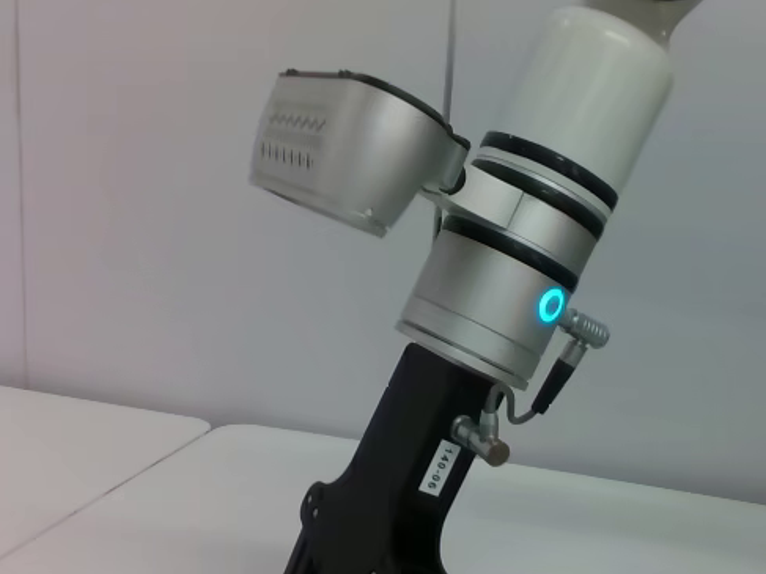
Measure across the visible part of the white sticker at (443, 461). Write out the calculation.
Real span ≈ 2.2 cm
Endpoints: (428, 494), (452, 442)
Span in the image = sqrt((452 - 428)^2 + (494 - 442)^2) = 57 px
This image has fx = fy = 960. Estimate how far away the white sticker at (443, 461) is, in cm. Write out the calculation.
Depth = focal length * real span / span in the image = 960 * 2.2 / 57 = 37.1 cm
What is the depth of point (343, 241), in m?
0.805
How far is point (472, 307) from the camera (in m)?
0.351
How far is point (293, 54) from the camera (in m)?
0.772
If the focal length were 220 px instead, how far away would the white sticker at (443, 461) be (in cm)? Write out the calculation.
Depth = focal length * real span / span in the image = 220 * 2.2 / 57 = 8.5 cm
